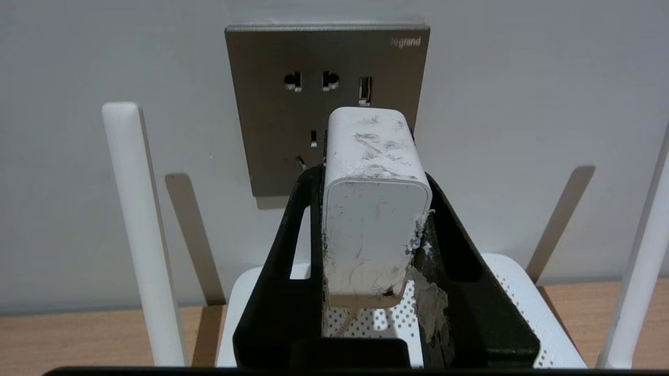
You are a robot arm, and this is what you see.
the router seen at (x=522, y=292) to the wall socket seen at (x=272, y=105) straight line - 0.198 m
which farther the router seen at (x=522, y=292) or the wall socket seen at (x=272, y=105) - The router
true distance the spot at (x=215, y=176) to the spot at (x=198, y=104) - 0.042 m
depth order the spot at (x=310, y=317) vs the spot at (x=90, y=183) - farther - The spot at (x=90, y=183)
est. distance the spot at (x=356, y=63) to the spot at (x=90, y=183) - 0.160 m
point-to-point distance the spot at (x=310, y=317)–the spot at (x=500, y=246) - 0.210 m
